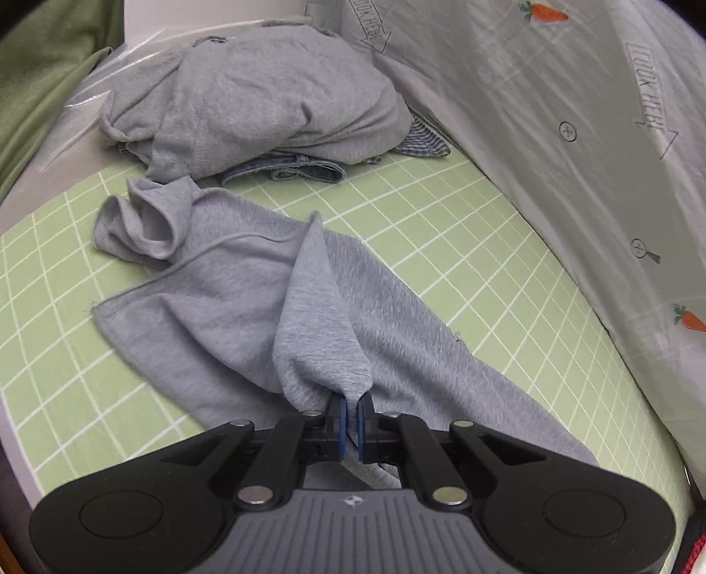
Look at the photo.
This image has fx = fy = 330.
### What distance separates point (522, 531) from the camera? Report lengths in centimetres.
Approx. 4.4 cm.

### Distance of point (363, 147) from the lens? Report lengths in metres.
Approx. 0.336 m.

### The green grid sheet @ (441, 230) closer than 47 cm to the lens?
Yes.

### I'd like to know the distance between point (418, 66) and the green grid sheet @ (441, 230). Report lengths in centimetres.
Approx. 34.3 cm.

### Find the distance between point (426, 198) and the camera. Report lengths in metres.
Approx. 0.386 m.

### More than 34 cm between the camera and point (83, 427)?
No.

